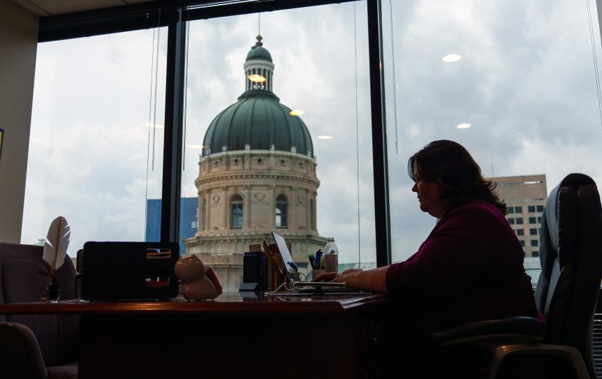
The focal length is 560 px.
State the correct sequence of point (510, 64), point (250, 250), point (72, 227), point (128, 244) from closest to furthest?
point (128, 244)
point (250, 250)
point (510, 64)
point (72, 227)

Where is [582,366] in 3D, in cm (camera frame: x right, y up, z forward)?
(73, -46, 147)

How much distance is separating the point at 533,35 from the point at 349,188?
58.7 inches

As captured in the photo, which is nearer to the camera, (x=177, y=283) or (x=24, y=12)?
(x=177, y=283)

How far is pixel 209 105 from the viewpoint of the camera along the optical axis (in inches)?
166

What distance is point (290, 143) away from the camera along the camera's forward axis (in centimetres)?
451

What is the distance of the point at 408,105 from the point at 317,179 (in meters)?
0.84

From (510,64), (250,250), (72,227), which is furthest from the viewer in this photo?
(72,227)

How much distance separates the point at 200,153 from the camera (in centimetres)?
410

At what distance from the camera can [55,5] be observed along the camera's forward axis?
416cm

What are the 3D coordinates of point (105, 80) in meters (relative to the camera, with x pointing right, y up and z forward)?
(-1.50, 0.83, 4.31)

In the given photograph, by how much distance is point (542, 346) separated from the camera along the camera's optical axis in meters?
1.50

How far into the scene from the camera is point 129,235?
408cm

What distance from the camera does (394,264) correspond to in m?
1.70

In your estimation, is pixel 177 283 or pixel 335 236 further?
pixel 335 236

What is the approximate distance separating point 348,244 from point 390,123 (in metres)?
0.83

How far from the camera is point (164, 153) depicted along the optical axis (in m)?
3.94

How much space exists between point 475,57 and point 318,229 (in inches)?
60.2

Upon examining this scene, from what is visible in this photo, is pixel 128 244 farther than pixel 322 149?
No

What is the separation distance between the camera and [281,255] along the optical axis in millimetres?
2349

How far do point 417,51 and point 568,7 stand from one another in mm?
927

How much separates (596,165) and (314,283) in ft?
7.22

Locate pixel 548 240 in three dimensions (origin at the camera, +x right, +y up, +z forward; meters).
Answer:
(0.79, -0.16, 1.80)
